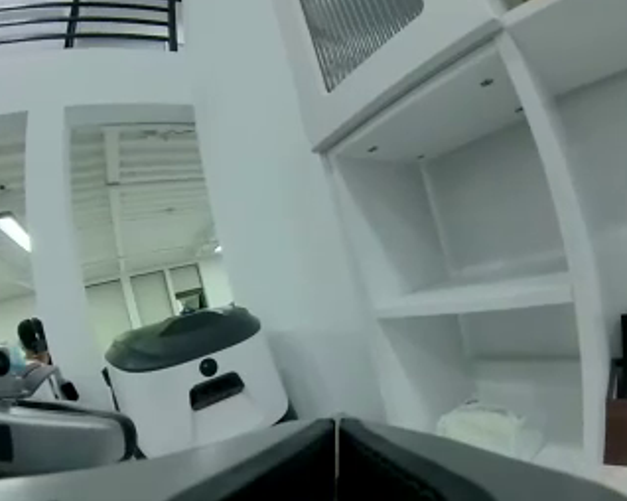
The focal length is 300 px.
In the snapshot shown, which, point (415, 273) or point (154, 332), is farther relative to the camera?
point (154, 332)

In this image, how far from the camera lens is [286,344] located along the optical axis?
123.3 cm

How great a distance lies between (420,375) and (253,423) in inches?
24.37

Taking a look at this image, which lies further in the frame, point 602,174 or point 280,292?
point 280,292

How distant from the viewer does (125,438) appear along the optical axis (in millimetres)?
131

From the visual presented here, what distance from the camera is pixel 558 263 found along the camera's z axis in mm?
383

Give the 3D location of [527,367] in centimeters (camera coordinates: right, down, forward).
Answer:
(38.6, 20.8, 43.4)

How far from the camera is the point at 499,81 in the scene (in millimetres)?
281

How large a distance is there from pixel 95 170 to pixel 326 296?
2.620m

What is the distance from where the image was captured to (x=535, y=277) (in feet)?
0.996

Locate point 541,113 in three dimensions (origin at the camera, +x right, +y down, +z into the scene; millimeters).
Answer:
(196, -126, 210)

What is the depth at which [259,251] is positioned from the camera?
1295 mm

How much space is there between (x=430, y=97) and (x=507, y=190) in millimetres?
247

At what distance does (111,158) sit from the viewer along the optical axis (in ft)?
7.250

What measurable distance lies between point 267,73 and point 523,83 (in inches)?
40.93

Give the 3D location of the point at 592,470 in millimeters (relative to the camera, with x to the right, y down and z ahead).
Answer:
(285, 223, 181)

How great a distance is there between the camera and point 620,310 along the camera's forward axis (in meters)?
0.315

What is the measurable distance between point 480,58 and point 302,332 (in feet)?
3.341

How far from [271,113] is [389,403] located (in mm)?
1024

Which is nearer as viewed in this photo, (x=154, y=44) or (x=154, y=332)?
(x=154, y=332)

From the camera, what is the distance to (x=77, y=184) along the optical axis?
8.067 ft

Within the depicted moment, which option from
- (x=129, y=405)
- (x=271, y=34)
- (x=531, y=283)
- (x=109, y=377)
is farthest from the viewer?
(x=271, y=34)

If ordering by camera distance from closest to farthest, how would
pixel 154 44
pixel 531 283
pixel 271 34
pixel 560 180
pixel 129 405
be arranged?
1. pixel 560 180
2. pixel 531 283
3. pixel 129 405
4. pixel 271 34
5. pixel 154 44
